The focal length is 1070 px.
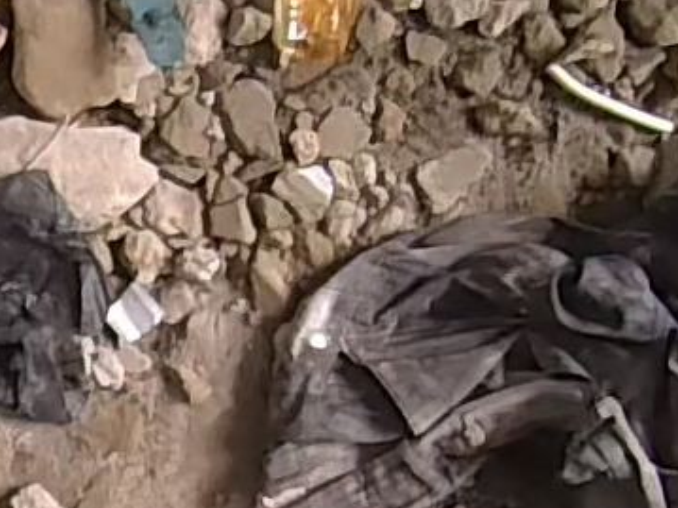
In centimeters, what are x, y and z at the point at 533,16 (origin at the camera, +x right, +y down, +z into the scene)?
(14.3, -17.6, 78.8)

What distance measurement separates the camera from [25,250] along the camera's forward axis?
771 mm

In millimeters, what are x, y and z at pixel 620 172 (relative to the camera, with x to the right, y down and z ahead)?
(205, -60, 794)

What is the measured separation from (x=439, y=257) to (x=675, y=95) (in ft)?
0.700

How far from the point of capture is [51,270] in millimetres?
774

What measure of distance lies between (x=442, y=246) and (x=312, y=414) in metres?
0.154

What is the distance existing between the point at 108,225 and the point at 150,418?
14.9cm

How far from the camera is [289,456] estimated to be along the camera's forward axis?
786 millimetres

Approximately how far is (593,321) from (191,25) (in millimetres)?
353

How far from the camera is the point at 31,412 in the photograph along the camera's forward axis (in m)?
0.797

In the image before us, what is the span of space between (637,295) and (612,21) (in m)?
0.208

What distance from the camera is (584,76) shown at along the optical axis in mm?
795

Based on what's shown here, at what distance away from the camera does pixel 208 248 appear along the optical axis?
79.8 centimetres

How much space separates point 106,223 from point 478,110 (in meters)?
0.287

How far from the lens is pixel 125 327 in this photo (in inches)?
31.02

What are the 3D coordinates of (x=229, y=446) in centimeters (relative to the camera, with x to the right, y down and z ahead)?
(-8.3, 14.3, 81.3)

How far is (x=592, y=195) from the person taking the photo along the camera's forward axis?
0.802 meters

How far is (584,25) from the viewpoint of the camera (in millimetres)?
789
